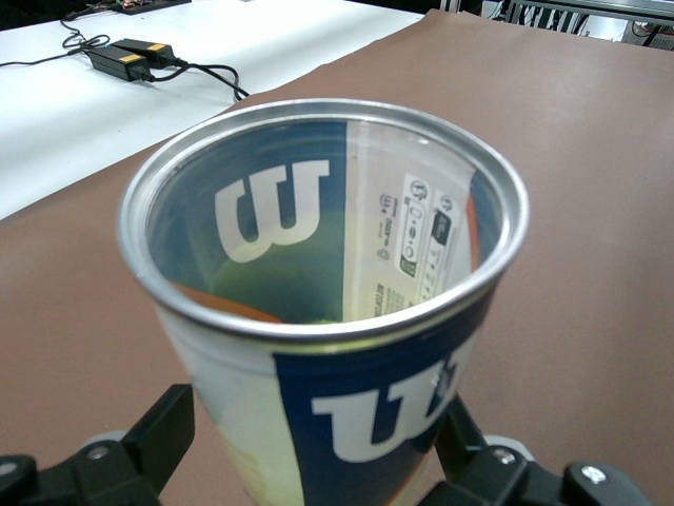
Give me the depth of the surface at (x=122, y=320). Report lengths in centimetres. Looks like 30.8 cm.
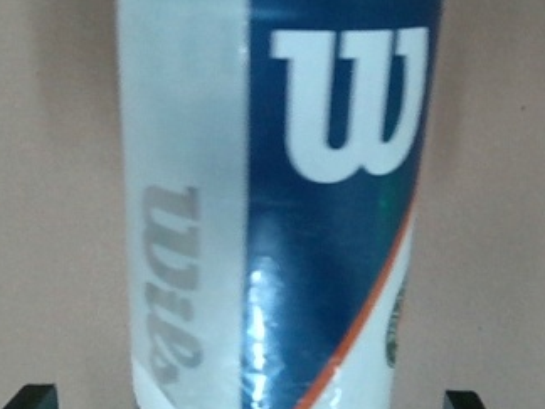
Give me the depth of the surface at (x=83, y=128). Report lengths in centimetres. Looks like 20.4 cm.
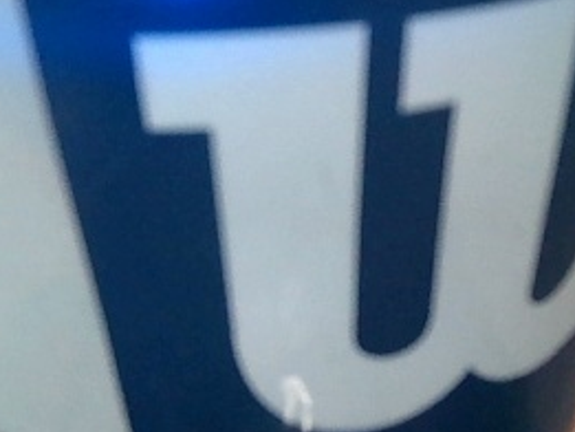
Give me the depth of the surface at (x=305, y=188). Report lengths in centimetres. Looks like 4.6 cm.
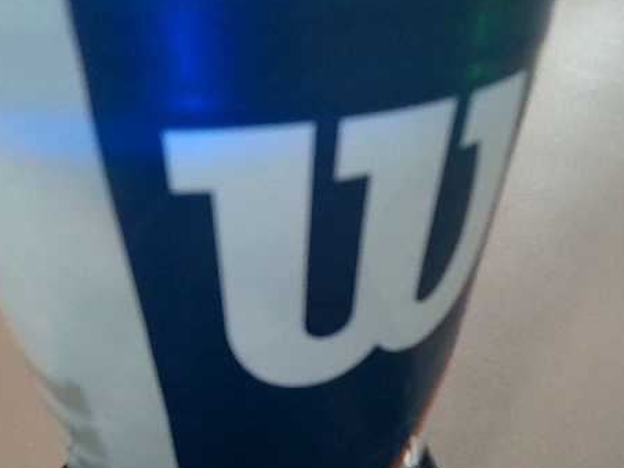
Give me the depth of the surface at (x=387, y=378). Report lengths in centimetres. Looks like 9.0 cm.
